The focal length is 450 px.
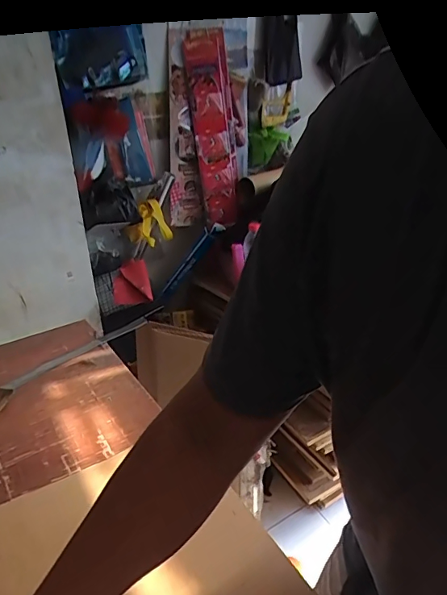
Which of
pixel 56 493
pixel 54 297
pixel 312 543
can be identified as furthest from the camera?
pixel 312 543

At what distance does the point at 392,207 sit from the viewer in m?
0.29

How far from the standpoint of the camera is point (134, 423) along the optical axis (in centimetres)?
77.7

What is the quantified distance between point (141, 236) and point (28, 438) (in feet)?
2.51

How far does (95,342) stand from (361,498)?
2.388ft

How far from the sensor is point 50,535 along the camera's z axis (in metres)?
0.61

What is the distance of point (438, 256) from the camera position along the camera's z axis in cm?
28.9

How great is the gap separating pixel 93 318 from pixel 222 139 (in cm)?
67.0

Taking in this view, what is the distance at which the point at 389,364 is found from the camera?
297 millimetres

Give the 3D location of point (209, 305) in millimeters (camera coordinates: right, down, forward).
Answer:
(-48, 29, 1558)

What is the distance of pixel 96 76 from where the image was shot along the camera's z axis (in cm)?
118.5

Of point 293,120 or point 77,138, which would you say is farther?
point 293,120

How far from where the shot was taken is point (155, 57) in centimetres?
127.7

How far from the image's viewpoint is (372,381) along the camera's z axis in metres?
0.30

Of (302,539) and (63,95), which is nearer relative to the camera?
(63,95)

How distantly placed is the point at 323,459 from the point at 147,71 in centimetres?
119.8

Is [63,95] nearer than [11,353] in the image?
No

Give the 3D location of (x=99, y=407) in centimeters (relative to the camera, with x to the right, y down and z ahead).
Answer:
(-22.3, 19.8, 81.8)

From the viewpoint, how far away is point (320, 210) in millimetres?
280

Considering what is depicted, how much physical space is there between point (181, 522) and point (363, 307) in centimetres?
25.5

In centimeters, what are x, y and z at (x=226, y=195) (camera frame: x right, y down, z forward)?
(0.9, -33.0, 146.8)

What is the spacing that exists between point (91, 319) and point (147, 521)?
967 mm

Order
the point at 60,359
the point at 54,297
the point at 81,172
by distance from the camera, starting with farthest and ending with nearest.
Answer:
the point at 54,297
the point at 81,172
the point at 60,359
